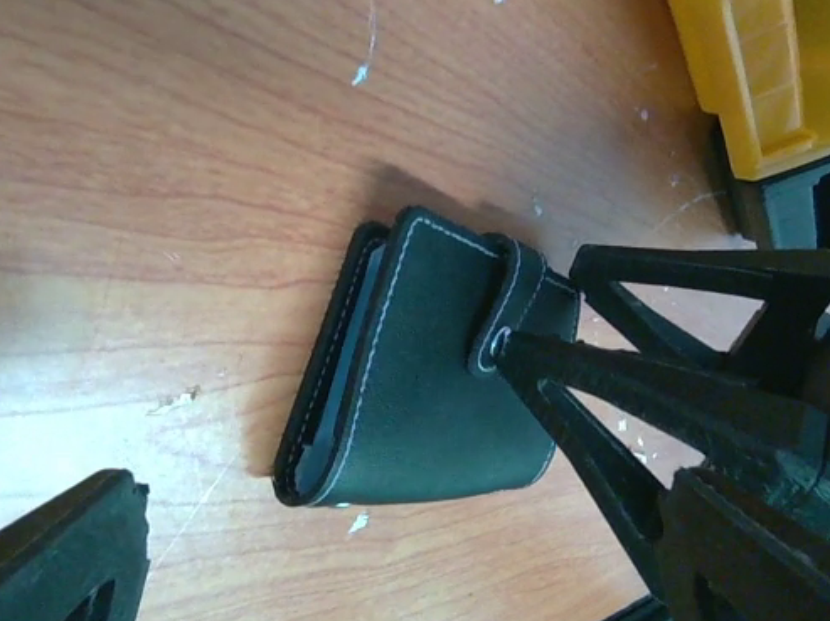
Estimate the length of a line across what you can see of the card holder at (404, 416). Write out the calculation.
True span ≈ 7.5 cm
Opposite edges: (398, 502), (487, 237)
Span in pixels = √((487 − 398)² + (502 − 237)²) = 280 px
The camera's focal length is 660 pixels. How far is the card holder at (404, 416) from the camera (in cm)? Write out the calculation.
Distance from the camera = focal length × true span / span in pixels = 660 × 7.5 / 280 = 17.7 cm
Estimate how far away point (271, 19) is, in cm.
13.2
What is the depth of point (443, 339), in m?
0.173
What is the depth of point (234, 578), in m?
0.167
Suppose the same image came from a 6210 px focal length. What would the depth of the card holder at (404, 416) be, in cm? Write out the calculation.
Distance from the camera = focal length × true span / span in pixels = 6210 × 7.5 / 280 = 166.3 cm
